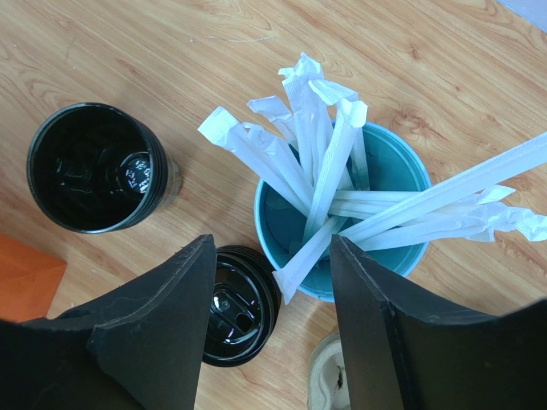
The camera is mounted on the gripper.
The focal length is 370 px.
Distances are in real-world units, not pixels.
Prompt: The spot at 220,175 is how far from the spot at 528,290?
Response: 329 mm or so.

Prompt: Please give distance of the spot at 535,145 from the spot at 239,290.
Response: About 217 mm apart.

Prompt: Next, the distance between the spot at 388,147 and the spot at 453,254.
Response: About 189 mm.

